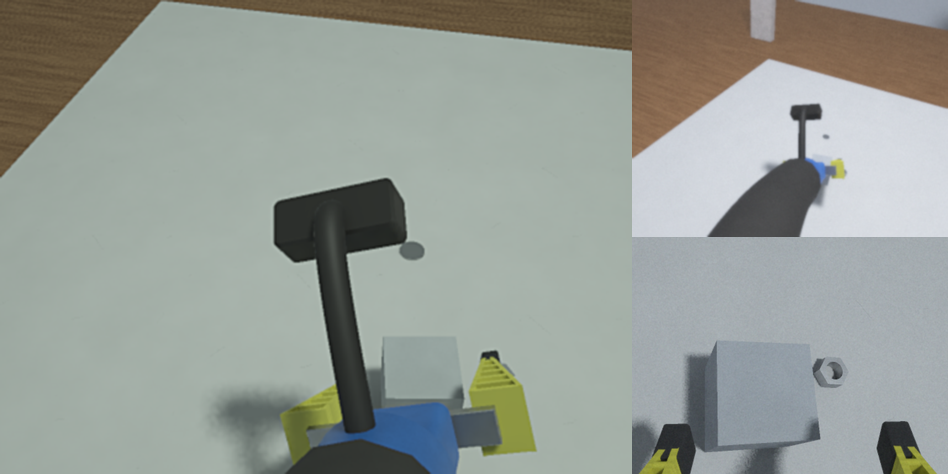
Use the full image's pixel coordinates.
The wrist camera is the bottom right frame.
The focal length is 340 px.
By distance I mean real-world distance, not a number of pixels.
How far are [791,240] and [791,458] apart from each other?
0.166 meters

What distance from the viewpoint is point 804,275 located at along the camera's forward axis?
0.854ft

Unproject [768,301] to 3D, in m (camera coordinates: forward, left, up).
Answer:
(0.242, 0.015, 0.039)

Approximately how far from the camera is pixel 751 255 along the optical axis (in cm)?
24.9

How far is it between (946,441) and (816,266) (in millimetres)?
167

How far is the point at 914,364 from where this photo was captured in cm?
27.0

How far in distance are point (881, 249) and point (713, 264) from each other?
0.154m

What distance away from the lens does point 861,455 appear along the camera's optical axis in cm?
22.9

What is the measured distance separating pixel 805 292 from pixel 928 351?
114 mm

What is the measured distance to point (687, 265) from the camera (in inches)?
9.00

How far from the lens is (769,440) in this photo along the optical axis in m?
0.159

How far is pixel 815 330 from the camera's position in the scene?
0.248 meters

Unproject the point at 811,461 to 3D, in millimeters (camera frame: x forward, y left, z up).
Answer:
(216, -13, -67)

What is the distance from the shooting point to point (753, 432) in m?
0.158
